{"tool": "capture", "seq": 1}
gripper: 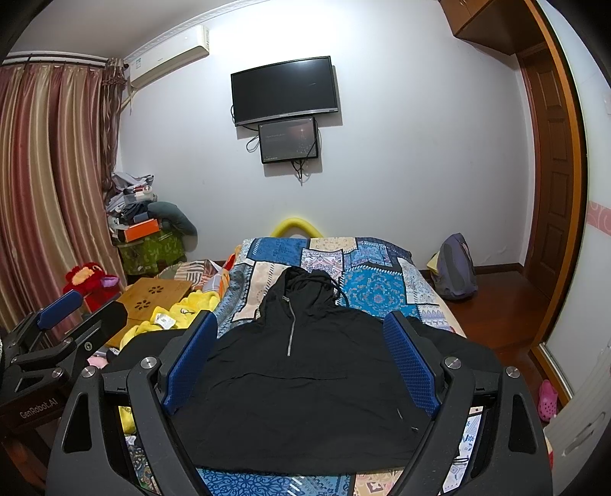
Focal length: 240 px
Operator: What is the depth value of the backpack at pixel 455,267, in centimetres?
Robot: 135
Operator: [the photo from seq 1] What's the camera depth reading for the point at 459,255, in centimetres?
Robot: 136
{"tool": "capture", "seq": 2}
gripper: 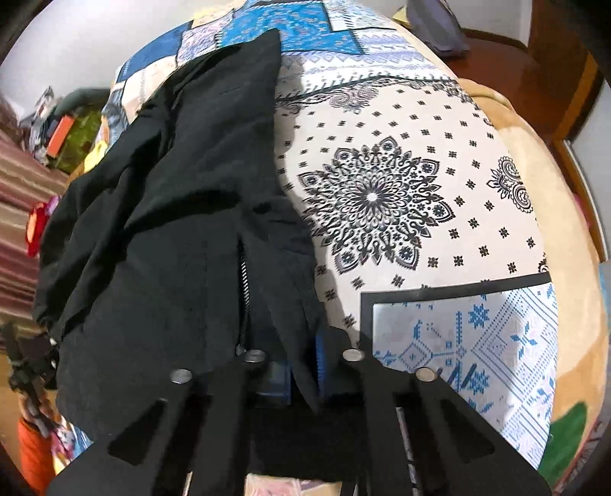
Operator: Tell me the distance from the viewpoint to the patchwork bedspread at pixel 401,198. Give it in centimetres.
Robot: 14
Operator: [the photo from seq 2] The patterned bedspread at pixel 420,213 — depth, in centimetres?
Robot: 13
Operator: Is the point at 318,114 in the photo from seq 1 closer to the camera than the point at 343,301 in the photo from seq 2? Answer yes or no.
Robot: no
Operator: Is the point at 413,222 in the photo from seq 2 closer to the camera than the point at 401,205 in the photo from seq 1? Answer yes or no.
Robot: yes
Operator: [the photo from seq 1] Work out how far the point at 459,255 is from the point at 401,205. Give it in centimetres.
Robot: 55
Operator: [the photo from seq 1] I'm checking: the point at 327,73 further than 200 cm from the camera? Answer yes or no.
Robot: no
